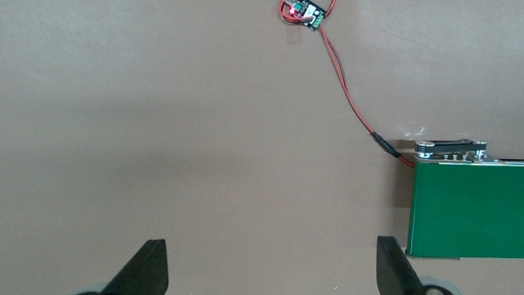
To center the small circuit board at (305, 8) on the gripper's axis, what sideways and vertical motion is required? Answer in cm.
2.3 centimetres right; 18.4 centimetres up
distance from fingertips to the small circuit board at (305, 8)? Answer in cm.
43.3 centimetres
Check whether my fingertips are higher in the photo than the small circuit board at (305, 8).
no
